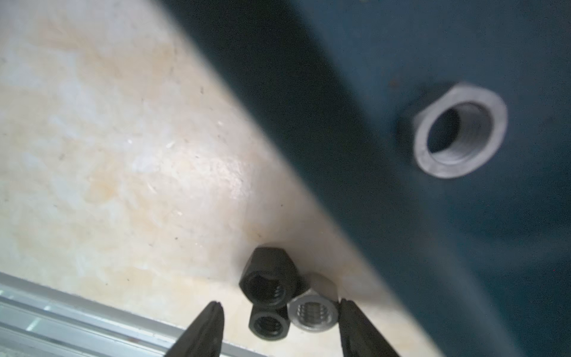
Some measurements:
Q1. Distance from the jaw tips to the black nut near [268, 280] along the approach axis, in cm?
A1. About 0.5 centimeters along the axis.

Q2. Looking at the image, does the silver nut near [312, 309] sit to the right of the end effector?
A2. Yes

